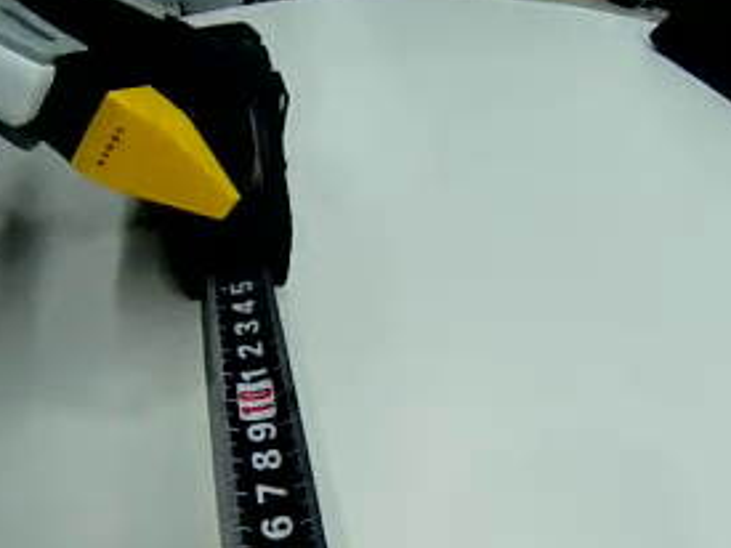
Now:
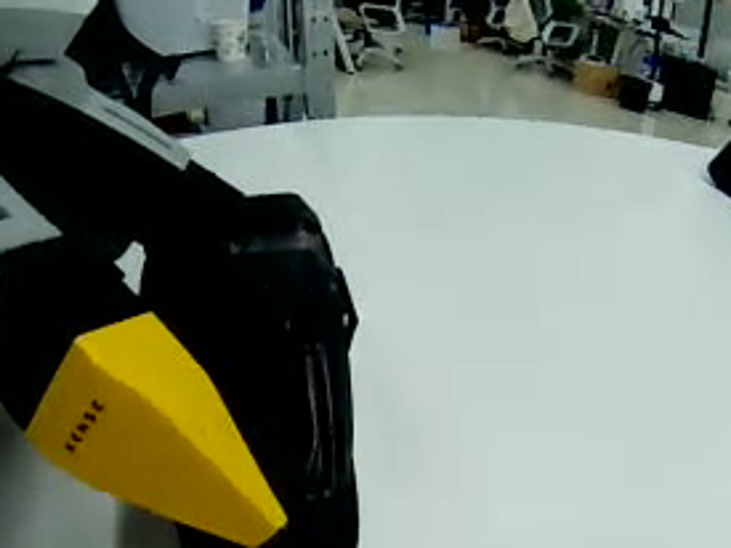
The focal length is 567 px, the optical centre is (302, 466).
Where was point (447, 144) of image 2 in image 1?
[399, 14]
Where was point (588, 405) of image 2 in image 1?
[493, 183]
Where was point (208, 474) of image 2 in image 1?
[189, 165]
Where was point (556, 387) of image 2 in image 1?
[467, 171]
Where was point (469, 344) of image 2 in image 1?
[395, 145]
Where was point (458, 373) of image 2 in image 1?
[384, 162]
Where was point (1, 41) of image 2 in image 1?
out of view
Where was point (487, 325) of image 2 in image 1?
[412, 133]
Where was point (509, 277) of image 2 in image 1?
[436, 103]
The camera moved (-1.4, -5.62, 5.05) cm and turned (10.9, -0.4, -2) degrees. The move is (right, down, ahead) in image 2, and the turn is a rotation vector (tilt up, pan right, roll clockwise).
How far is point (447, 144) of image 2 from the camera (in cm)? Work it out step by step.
In image 1: (399, 14)
Lens distortion: too large to triangulate
Estimated depth ≈ 36.3 cm
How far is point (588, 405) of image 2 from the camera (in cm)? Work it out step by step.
In image 1: (493, 183)
Lens distortion: too large to triangulate
Estimated depth ≈ 18.5 cm
